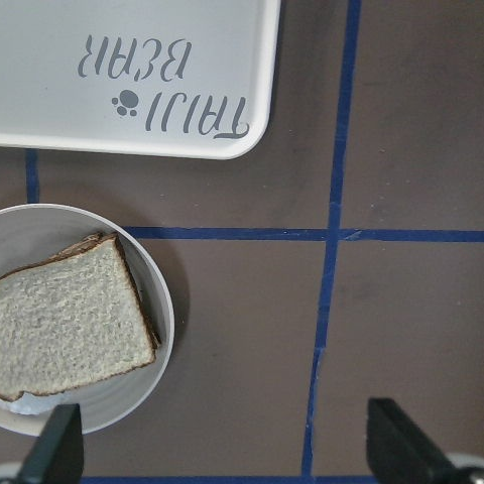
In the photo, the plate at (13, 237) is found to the left of the gripper.
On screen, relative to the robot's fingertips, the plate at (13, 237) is higher.
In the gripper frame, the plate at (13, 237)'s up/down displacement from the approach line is 0.037 m up.
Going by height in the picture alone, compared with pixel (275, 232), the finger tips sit lower.
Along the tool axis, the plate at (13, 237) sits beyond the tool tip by 0.221 m.
